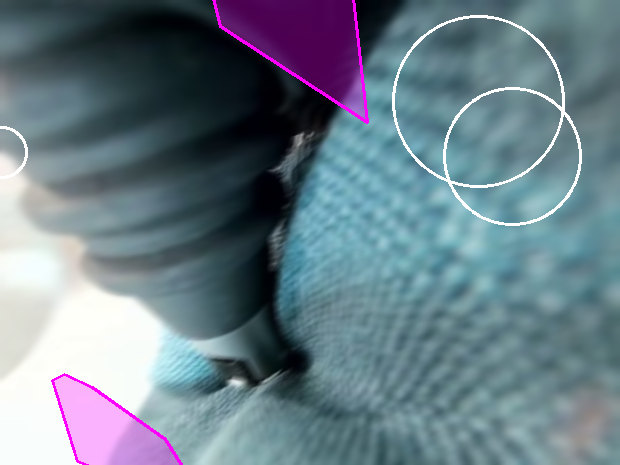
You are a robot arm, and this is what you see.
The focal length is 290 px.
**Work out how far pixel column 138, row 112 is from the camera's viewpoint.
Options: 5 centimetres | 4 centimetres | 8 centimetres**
4 centimetres

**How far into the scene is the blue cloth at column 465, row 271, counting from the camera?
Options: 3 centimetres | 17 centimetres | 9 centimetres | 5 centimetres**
3 centimetres

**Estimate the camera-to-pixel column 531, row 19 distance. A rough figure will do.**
2 centimetres

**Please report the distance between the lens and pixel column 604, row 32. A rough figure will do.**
2 centimetres

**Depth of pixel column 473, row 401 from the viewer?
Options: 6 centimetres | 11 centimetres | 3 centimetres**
3 centimetres

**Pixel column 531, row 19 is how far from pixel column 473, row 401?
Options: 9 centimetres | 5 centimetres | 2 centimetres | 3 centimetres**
3 centimetres

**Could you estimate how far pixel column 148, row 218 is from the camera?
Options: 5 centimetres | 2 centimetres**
5 centimetres

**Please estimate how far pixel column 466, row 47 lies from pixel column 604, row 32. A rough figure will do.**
1 centimetre

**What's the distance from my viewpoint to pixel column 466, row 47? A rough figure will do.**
3 centimetres

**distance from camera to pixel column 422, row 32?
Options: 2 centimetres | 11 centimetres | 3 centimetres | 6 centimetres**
3 centimetres

